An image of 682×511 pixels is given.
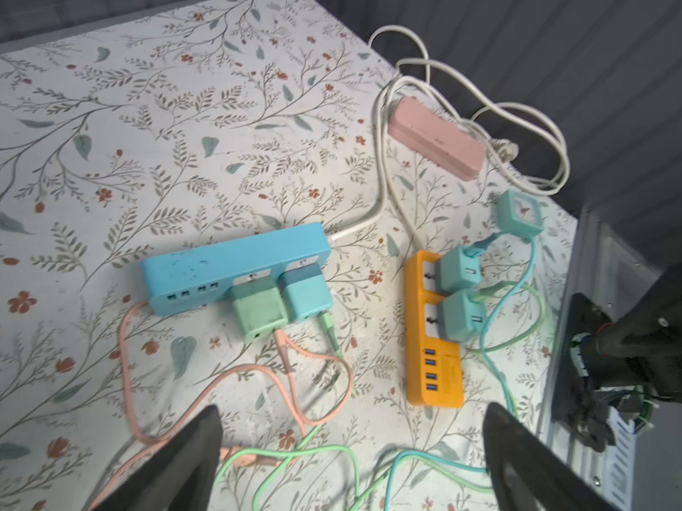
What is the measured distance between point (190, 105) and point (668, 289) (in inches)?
19.20

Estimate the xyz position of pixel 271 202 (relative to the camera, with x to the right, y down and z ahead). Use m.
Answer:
(-0.081, -0.058, 0.341)

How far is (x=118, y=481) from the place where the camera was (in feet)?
0.689

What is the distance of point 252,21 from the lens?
46.7cm

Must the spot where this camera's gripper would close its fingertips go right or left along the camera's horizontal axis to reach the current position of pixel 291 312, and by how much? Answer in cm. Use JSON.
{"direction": "left", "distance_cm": 5.0}

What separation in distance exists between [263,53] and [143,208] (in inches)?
11.82

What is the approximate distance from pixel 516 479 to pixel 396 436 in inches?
8.98

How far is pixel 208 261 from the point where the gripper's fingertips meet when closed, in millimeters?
187

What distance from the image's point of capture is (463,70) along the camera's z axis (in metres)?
0.531

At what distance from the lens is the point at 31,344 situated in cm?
22.7

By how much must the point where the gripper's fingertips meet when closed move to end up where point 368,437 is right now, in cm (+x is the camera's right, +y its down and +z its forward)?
(2.3, 11.0, 17.4)

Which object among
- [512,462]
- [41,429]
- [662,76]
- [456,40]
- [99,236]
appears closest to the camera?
[512,462]

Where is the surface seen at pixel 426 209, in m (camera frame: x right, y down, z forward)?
(0.125, -0.063, 0.415)

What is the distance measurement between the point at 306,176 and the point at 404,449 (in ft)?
1.005

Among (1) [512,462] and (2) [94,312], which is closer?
(1) [512,462]

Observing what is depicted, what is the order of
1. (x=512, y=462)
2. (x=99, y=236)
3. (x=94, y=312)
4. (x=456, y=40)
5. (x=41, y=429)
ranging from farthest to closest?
(x=456, y=40) > (x=99, y=236) > (x=94, y=312) > (x=41, y=429) > (x=512, y=462)

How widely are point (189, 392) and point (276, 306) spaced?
0.095 meters

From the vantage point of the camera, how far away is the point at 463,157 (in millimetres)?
447

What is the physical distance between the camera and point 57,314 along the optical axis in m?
0.239

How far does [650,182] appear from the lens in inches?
18.43

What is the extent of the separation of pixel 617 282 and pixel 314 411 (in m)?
0.559

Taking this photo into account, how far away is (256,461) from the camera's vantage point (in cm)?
23.8

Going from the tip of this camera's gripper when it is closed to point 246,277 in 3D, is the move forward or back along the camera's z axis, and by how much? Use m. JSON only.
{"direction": "forward", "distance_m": 0.161}

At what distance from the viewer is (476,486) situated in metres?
0.279

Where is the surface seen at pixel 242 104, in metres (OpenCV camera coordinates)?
(-0.132, -0.191, 0.390)

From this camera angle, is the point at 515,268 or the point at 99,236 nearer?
the point at 99,236

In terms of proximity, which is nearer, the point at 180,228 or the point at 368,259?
the point at 180,228
